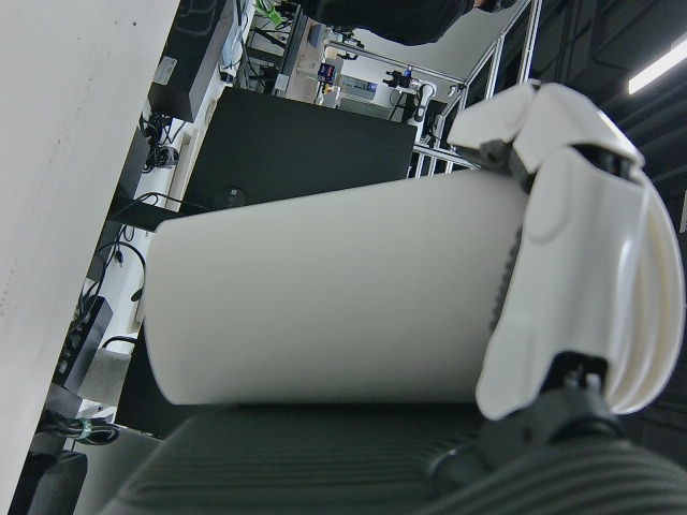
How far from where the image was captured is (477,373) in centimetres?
10.3

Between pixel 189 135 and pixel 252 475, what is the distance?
3.353 feet

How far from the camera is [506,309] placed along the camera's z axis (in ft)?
0.268

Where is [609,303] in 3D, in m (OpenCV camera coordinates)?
(0.039, 0.006, 0.073)

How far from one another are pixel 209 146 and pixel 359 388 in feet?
2.322

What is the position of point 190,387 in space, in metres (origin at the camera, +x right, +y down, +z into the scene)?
(-0.037, 0.030, 0.120)

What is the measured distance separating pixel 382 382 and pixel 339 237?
33 millimetres

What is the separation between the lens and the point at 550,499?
2.49 inches

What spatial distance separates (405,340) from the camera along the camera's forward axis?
0.103 meters

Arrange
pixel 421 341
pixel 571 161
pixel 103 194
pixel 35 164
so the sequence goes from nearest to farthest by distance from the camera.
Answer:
pixel 571 161 → pixel 421 341 → pixel 35 164 → pixel 103 194

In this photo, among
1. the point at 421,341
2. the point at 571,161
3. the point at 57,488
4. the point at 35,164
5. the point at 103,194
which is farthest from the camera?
the point at 57,488

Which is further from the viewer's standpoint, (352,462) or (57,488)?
(57,488)

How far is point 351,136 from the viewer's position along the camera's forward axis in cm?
75.3

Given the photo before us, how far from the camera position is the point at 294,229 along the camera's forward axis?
11.3 centimetres

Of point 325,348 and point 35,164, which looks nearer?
point 325,348

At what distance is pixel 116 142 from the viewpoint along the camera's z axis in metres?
0.510

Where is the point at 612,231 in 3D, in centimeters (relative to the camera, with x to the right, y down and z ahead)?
(4.0, -0.5, 7.5)

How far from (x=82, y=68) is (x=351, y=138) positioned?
41.0cm

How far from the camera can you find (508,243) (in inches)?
3.88

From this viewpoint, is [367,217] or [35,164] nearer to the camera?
[367,217]

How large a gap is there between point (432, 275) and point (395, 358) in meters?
0.019

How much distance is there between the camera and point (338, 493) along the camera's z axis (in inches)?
3.20
